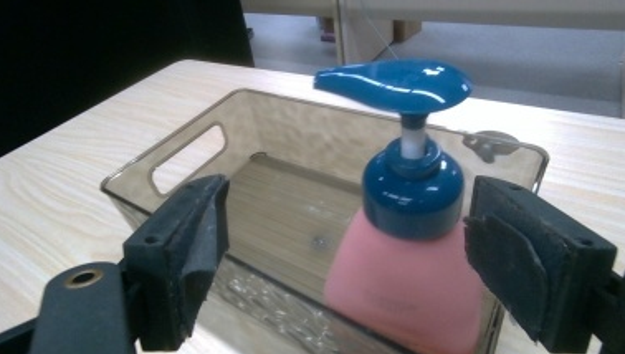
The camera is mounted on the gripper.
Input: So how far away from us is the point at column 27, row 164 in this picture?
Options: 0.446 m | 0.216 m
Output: 0.446 m
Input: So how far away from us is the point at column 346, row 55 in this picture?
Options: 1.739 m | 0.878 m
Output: 1.739 m
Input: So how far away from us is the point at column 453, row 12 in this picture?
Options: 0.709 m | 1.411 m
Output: 1.411 m
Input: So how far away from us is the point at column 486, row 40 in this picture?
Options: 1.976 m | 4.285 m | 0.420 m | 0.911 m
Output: 1.976 m
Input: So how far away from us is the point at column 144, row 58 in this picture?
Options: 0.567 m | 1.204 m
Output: 1.204 m
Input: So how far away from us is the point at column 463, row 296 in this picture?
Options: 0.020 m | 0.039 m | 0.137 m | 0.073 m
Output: 0.137 m
